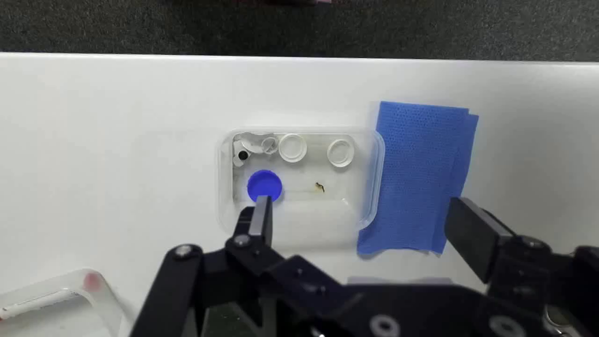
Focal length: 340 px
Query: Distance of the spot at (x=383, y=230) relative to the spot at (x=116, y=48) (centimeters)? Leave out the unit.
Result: 96.7
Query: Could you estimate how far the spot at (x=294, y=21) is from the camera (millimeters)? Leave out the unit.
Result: 1075
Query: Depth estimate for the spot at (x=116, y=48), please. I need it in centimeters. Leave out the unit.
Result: 100.7
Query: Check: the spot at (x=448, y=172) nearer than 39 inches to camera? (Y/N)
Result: Y
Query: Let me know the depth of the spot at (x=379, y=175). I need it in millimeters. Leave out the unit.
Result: 388
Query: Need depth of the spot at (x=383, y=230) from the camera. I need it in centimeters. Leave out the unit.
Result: 43.0
